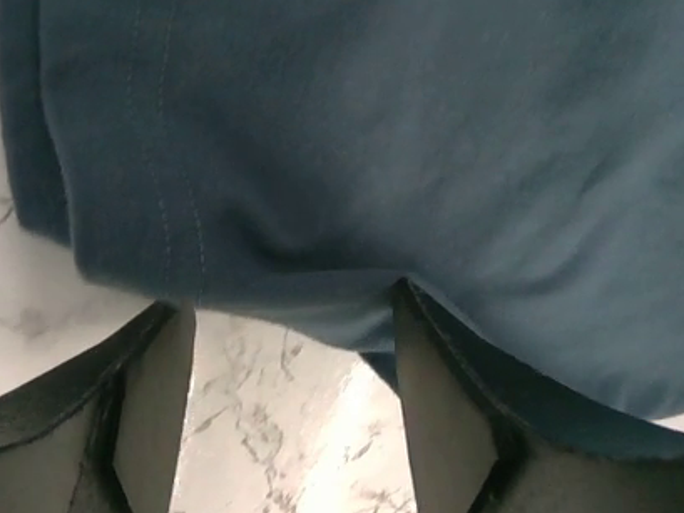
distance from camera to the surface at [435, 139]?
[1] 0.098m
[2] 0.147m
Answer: [2]
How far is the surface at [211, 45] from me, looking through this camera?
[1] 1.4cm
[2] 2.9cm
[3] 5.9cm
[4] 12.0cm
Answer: [4]
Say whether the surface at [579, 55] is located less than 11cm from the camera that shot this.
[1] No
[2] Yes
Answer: [1]
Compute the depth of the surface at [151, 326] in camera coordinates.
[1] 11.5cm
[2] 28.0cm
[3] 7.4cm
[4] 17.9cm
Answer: [1]
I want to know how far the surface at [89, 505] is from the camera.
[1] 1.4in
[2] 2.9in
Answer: [2]
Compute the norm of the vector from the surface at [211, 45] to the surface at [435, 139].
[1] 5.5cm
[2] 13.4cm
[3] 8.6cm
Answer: [1]
